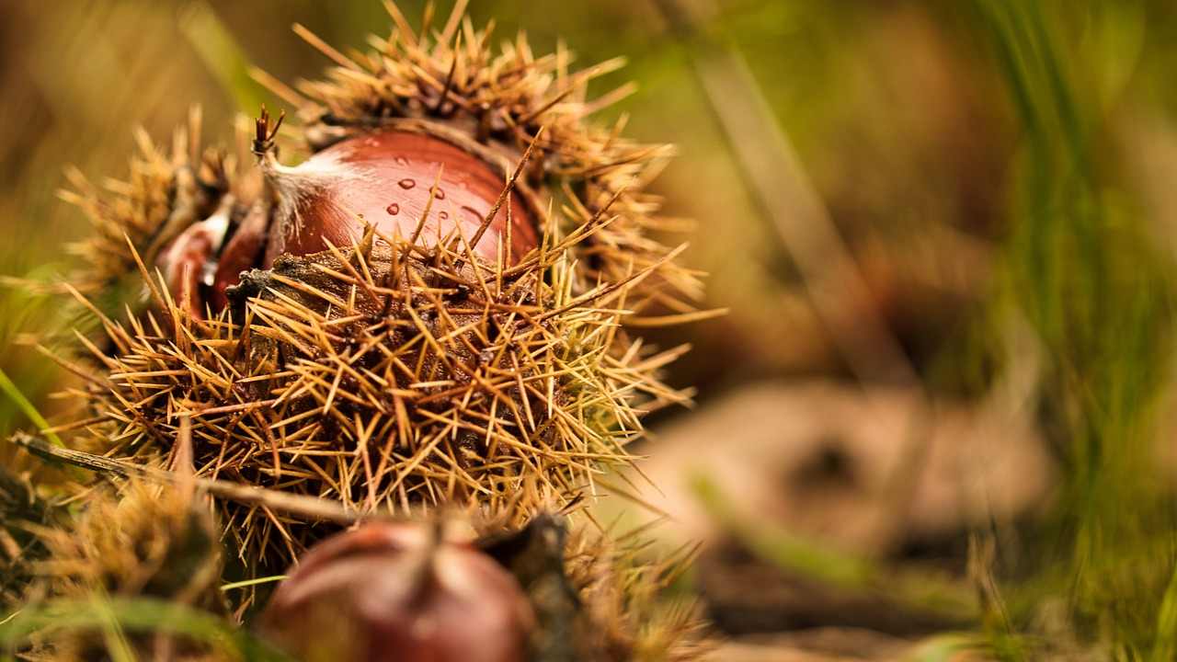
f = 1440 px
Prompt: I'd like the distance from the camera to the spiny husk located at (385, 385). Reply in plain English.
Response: Depth: 15.4 cm.

